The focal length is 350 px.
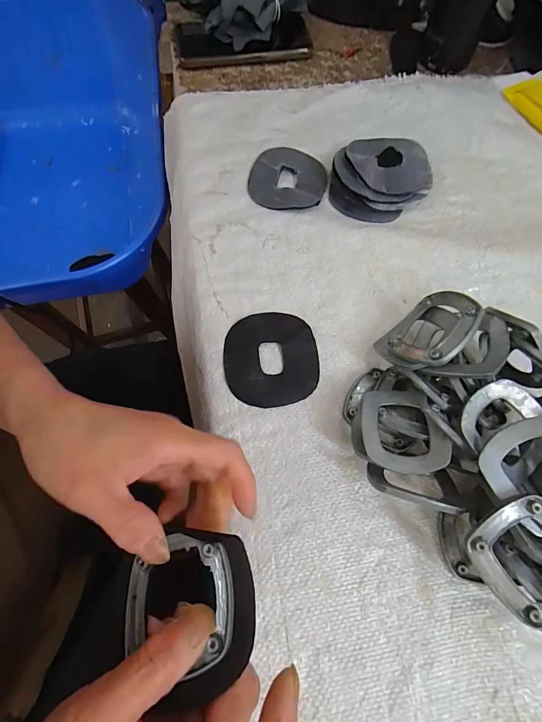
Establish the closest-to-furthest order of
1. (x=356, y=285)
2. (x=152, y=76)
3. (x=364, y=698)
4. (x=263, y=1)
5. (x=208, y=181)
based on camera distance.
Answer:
(x=364, y=698) < (x=356, y=285) < (x=208, y=181) < (x=263, y=1) < (x=152, y=76)

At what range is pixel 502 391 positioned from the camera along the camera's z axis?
9.27 inches

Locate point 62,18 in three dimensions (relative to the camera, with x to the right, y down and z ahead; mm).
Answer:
(-379, -622, 635)

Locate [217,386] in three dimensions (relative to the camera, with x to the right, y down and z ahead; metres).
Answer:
(-0.043, 0.021, 0.284)

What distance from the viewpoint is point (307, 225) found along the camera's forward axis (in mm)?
341

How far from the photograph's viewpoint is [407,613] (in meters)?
0.232

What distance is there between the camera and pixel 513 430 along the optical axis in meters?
0.214

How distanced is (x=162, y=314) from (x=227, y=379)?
0.627m

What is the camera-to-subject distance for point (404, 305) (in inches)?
12.47

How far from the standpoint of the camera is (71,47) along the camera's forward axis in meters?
0.664

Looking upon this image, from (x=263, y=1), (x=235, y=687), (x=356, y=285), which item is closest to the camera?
(x=235, y=687)

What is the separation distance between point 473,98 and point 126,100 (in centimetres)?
64.4

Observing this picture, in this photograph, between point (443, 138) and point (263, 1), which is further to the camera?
point (263, 1)

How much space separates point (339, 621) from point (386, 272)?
279 millimetres

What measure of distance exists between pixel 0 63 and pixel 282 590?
99.6 centimetres

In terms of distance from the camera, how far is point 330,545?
0.244 m

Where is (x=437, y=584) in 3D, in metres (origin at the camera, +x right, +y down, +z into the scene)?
(0.113, 0.152, 0.237)

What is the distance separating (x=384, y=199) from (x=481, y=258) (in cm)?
10.5

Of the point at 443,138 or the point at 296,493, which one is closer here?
the point at 296,493

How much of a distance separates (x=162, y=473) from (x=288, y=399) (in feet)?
0.351

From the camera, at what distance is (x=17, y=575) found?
222mm

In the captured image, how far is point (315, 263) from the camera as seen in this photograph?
329 millimetres

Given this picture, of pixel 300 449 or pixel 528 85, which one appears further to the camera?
pixel 528 85
